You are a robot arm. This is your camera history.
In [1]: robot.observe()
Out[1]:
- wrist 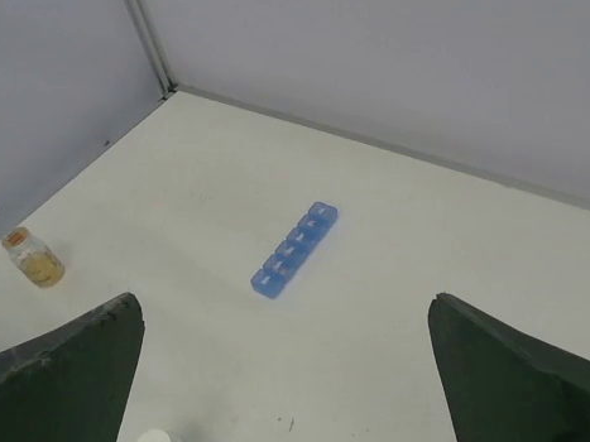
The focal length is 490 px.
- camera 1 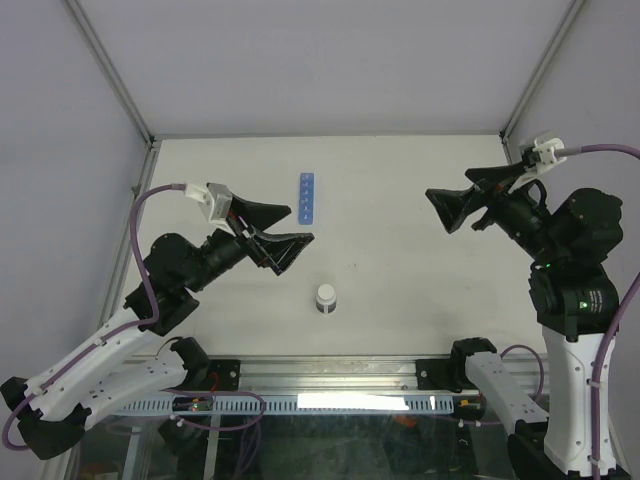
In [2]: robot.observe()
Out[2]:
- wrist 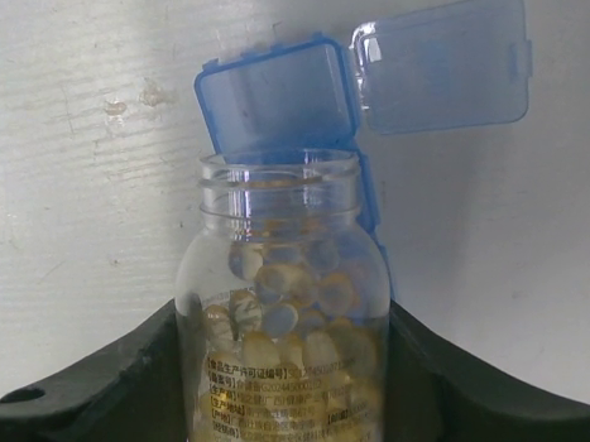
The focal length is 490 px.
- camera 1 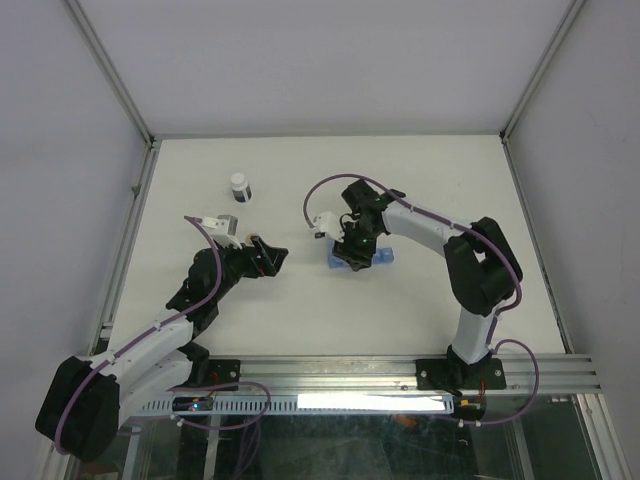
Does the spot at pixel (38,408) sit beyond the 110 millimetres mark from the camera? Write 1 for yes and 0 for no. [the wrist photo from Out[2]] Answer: 0
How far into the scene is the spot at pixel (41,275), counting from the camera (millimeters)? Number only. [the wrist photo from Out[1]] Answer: 723
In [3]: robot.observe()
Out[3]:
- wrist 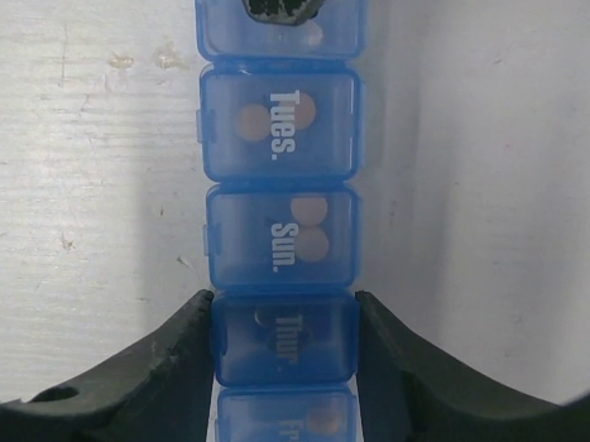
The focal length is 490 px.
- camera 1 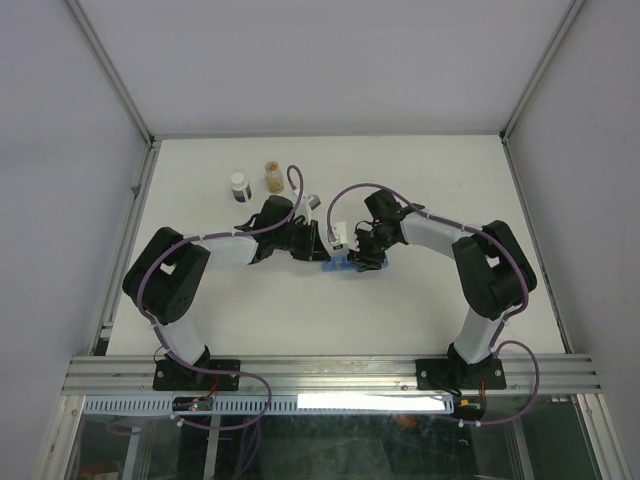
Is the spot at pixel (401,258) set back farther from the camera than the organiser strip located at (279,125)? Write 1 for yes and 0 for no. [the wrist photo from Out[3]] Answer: 1
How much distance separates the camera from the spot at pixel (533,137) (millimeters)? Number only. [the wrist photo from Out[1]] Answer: 695
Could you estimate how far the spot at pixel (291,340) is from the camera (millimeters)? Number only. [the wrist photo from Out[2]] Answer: 99
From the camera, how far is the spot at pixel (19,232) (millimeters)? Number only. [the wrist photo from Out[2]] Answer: 172
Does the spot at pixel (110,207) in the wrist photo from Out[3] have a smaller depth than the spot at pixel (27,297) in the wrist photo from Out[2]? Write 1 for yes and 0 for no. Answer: 1
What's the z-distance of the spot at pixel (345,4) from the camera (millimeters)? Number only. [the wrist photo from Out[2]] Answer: 138
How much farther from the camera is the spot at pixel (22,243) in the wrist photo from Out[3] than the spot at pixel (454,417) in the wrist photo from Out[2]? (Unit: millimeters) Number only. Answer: 75
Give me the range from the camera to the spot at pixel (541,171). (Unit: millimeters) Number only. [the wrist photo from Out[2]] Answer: 155
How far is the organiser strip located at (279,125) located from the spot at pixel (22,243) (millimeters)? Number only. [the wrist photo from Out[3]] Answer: 87
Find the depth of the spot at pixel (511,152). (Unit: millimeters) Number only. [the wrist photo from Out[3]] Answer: 146
